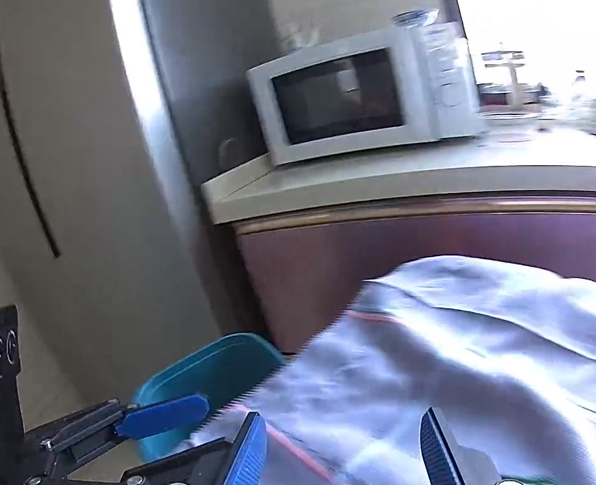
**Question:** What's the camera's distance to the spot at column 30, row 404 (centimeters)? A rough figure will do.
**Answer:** 112

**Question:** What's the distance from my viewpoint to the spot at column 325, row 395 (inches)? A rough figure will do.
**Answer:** 11

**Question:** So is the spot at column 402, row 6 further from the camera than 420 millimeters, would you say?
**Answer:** yes

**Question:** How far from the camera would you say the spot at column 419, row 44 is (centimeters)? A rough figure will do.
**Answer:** 66

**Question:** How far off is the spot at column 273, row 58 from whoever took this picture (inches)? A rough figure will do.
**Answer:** 42

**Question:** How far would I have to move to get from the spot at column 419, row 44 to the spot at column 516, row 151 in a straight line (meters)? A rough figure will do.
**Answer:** 0.28

